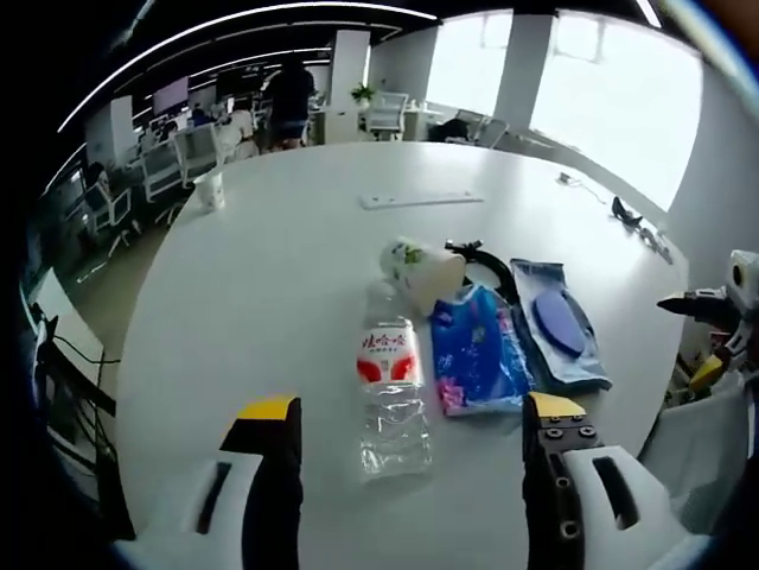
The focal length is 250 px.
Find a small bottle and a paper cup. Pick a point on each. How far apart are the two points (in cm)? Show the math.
Small bottle: at (396, 448), depth ~ 17.7 cm
Paper cup: at (428, 273), depth ~ 24.3 cm
Difference in the image plane ~ 14.8 cm
Depth difference = 24.3 - 17.7 = 6.6 cm
Straight-line distance = sqrt(difference in the image plane**2 + depth difference**2) = sqrt(14.8**2 + 6.6**2) = 16.2 cm
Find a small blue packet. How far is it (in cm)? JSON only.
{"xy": [483, 374], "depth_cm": 21.2}
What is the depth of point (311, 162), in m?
0.640
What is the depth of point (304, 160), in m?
0.648
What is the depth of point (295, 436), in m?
0.083
